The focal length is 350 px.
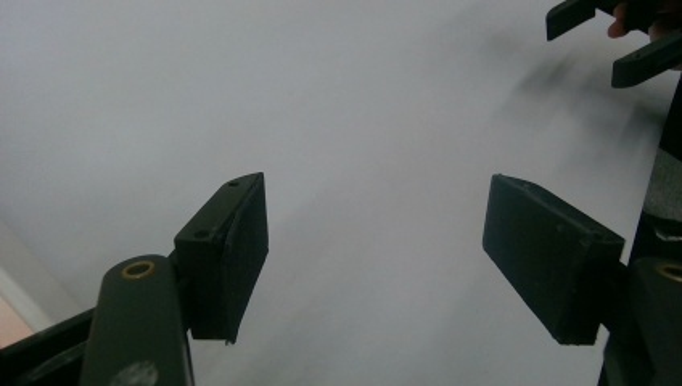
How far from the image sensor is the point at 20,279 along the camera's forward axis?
15.6 cm

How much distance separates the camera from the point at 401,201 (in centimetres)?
22.0

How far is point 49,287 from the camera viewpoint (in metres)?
0.158

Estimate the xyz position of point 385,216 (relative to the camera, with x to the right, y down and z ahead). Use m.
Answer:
(0.027, 0.014, 0.213)

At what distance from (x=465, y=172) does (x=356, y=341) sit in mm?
139

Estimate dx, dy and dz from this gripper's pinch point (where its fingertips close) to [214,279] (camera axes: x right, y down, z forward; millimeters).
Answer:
(-35, 15, -41)

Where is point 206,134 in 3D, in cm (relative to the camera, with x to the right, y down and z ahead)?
(-8.4, -3.7, 21.8)

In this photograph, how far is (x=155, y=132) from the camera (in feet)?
0.694

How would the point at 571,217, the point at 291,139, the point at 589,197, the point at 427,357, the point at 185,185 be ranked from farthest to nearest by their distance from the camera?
the point at 589,197 > the point at 291,139 > the point at 185,185 > the point at 427,357 > the point at 571,217

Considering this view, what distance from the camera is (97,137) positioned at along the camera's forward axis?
203mm

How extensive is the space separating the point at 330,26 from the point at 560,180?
8.84 inches

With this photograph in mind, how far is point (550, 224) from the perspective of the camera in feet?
0.256

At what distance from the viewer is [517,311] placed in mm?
197

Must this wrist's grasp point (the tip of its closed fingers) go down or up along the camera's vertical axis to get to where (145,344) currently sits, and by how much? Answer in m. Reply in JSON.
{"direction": "down", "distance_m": 0.020}

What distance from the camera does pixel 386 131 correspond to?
25.0 centimetres

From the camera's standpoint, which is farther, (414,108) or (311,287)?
(414,108)

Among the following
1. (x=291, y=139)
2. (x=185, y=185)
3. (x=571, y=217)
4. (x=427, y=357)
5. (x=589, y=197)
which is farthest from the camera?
(x=589, y=197)

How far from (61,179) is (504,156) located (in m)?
0.282

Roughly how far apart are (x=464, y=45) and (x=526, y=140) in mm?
116

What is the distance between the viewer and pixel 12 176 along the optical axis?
0.182m

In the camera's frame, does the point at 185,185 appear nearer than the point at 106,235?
No

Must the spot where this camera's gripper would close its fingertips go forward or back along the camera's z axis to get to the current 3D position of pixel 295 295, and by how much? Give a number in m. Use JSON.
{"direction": "forward", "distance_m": 0.066}

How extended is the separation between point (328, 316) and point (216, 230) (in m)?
0.119

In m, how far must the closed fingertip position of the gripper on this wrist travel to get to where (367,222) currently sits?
0.097

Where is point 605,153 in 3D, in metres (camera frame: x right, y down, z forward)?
(0.218, -0.033, 0.286)

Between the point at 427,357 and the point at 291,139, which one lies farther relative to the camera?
the point at 291,139
